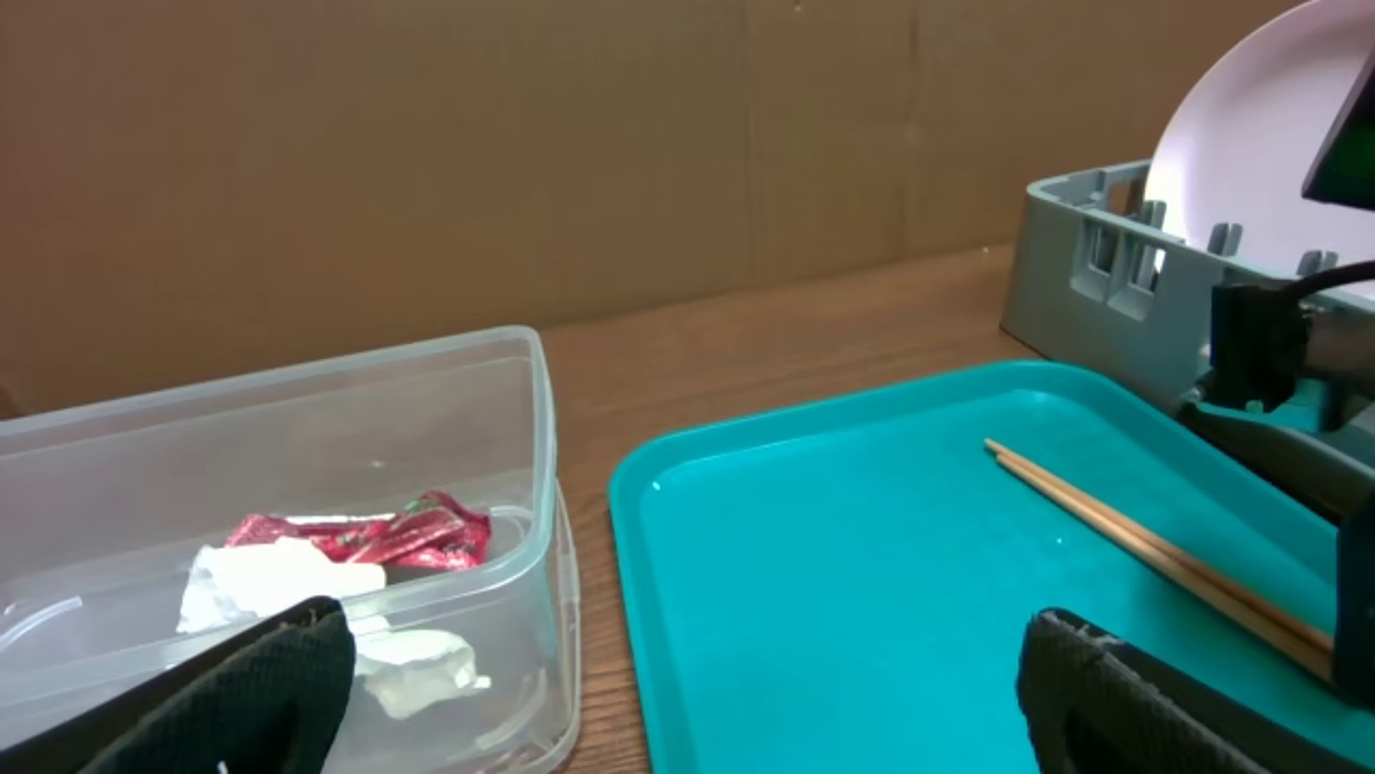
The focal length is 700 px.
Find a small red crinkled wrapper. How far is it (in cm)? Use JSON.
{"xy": [432, 536], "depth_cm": 33.0}
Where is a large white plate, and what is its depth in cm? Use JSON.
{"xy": [1253, 119], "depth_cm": 42.4}
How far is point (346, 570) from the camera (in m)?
0.297
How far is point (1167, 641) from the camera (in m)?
0.274
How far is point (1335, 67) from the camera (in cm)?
39.0
